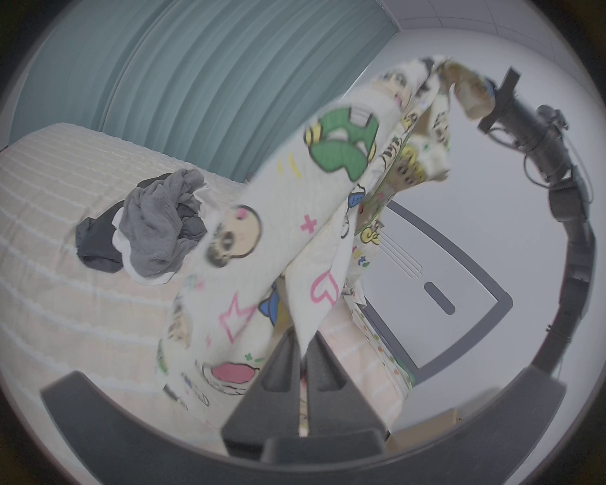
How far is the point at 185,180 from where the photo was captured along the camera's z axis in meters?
0.380

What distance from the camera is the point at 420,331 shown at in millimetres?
492

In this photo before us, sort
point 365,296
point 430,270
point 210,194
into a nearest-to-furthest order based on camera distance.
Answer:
point 210,194 → point 430,270 → point 365,296

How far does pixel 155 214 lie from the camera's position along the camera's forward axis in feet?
0.912

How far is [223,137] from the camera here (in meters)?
1.101

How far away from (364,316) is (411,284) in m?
0.233

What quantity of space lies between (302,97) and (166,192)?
148.1cm

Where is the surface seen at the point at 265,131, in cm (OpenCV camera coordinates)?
(-32.4, -97.0, 125.7)

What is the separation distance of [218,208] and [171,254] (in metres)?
0.293

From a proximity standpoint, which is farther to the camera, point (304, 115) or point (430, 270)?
point (304, 115)

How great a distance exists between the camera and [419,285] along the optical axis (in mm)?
544

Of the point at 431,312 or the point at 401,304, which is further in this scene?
the point at 401,304

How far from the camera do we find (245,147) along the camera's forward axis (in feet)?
4.149

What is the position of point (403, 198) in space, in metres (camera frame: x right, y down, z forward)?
(0.481, -0.206, 0.687)

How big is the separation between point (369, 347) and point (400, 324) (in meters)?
0.219

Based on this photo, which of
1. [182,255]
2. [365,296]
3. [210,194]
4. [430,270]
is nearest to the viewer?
[182,255]

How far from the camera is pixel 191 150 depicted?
1032mm

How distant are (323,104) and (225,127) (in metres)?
0.924

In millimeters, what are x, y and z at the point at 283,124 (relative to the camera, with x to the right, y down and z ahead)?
(-165, -1064, 1289)

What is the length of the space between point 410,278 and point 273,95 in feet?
5.134

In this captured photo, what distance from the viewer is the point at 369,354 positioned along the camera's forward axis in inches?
16.47

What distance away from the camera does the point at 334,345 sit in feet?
1.304
